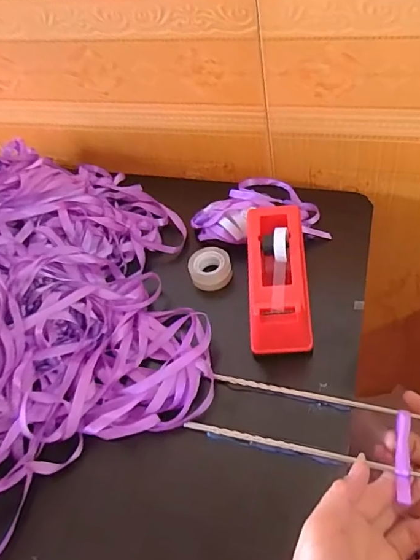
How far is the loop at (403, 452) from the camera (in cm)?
35.4
